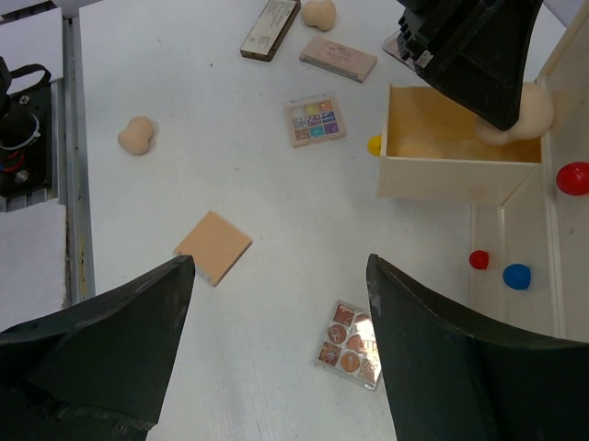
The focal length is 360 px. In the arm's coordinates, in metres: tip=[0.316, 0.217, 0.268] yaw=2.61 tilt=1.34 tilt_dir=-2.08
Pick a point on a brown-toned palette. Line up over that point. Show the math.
Brown-toned palette: at (351, 333)
Where the gripper would land: (311, 346)
Error right in the picture ≈ 0.041 m
Error up in the picture ≈ 0.011 m
Picture right, in the arm's axes = (cos(yaw), sin(yaw)) = (cos(2.61), sin(2.61)) = (-0.862, 0.507)
Picture up, in the arm's axes = (-sin(yaw), cos(yaw)) = (-0.507, -0.862)
Move = error right × picture right + error up × picture up = 0.041 × (-0.862, 0.507) + 0.011 × (-0.507, -0.862) = (-0.041, 0.011) m
Target = tip + move = (0.316, 0.217) + (-0.041, 0.011) = (0.275, 0.228) m
Length of the move = √((-0.041)² + 0.011²) = 0.042 m
Lined up to begin with (within 0.02 m)? 0.042 ≥ 0.02, so no
